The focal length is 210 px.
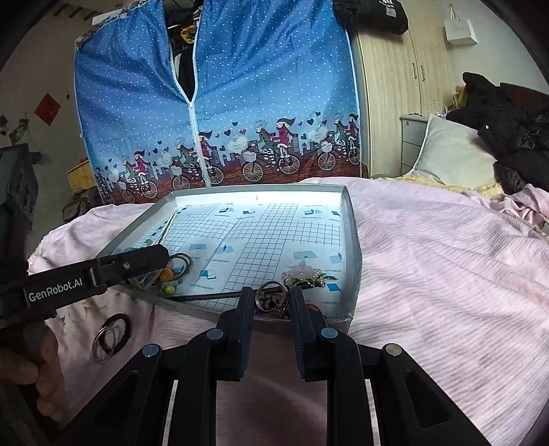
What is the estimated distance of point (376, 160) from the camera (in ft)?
3.42

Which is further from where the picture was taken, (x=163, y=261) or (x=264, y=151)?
(x=264, y=151)

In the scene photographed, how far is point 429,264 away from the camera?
176mm

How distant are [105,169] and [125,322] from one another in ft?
3.87

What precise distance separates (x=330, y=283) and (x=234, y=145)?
33.31 inches

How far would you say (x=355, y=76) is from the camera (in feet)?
2.71

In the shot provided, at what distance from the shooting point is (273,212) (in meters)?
0.34

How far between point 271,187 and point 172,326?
0.27 metres

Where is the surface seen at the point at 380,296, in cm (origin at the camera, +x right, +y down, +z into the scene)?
(9.8, 6.6, 17.1)

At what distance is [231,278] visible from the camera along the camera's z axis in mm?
224

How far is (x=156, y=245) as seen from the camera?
0.14 metres

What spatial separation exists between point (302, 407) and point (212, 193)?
37.6 cm

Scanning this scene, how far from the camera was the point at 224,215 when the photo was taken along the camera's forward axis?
35.2cm

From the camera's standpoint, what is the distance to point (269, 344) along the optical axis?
0.15 metres

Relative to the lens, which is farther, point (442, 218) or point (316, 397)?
point (442, 218)

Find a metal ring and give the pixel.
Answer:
(271,295)

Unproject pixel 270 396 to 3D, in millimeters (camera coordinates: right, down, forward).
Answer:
(-2, 113, 105)

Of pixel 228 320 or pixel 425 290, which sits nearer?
pixel 228 320
